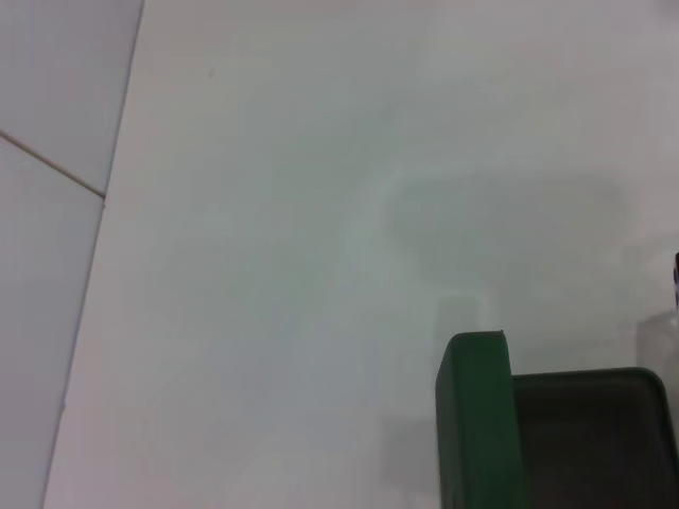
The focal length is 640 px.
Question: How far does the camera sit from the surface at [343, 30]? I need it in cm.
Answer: 42.8 cm

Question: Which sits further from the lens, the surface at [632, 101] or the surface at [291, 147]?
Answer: the surface at [291, 147]

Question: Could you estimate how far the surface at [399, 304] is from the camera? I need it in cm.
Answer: 34.6 cm

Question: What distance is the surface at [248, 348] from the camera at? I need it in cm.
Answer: 37.5 cm

